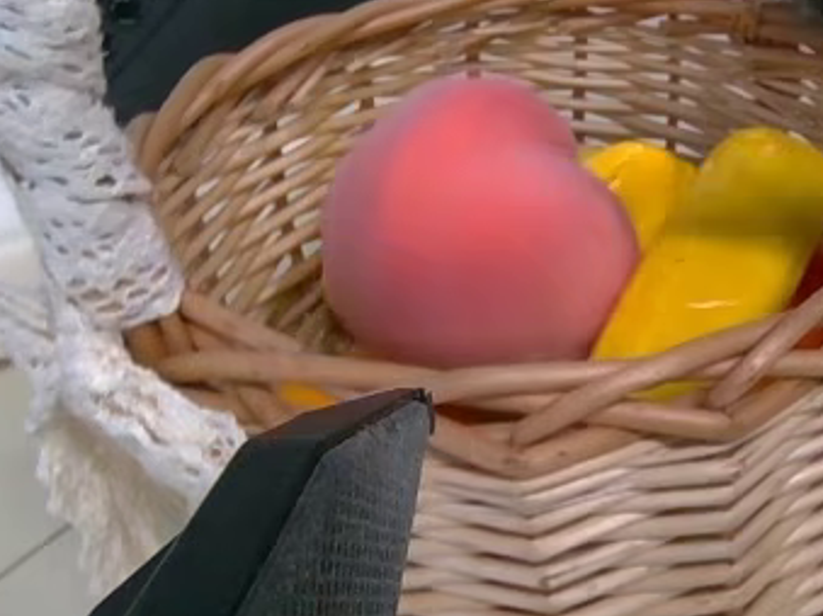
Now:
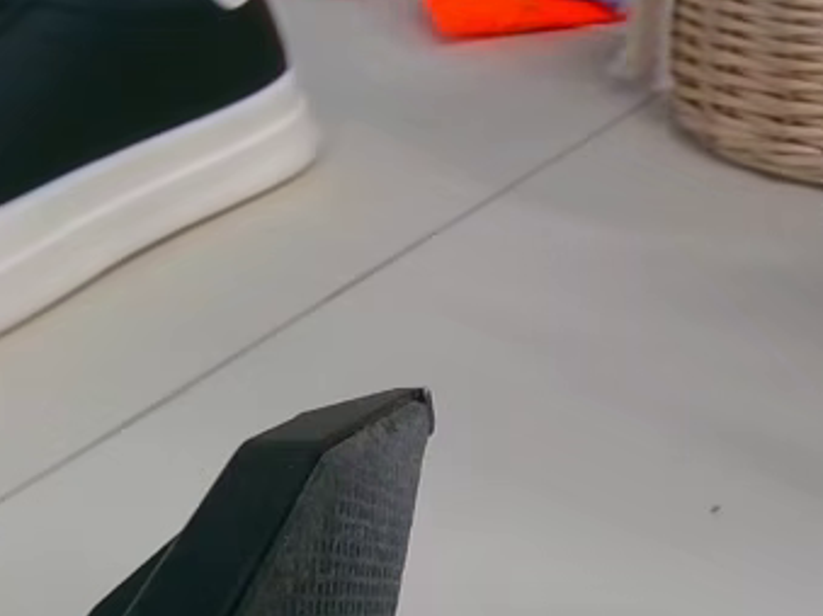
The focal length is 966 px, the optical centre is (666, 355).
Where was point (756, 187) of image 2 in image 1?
out of view
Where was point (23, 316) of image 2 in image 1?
hidden
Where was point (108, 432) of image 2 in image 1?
hidden
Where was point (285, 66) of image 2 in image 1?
hidden
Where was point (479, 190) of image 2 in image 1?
hidden
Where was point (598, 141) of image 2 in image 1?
hidden
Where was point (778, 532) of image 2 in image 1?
out of view
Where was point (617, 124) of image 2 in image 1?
hidden
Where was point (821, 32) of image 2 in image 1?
out of view
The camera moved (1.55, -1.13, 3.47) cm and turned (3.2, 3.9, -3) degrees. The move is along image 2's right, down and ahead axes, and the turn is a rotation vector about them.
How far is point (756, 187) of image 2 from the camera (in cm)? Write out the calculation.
Match in image 1: out of view, so can't triangulate
Depth ≈ 40.9 cm
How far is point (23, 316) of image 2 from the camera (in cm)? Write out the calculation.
Match in image 1: hidden, so can't triangulate
Depth ≈ 30.1 cm
